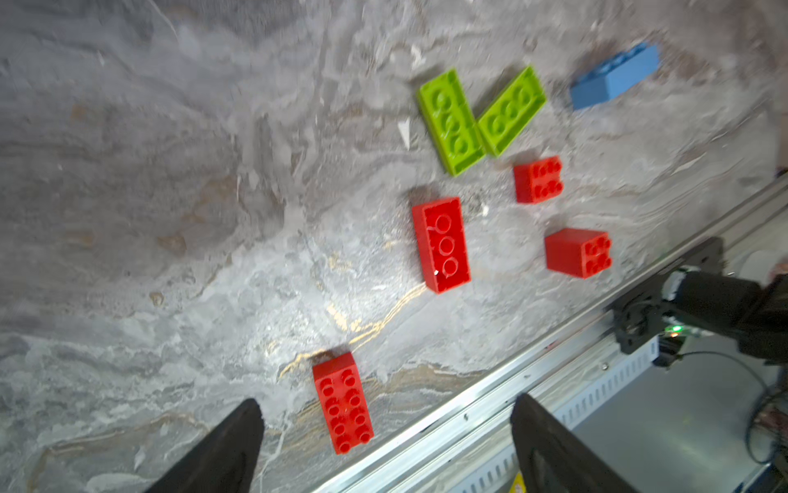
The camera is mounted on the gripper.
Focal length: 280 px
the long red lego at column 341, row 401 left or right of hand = left
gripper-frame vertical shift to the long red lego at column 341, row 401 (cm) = down: 9
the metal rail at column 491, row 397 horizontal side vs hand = right
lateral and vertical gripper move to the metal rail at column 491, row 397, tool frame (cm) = right: 10; down: 16
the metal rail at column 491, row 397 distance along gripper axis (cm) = 12
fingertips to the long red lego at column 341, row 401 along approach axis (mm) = 71
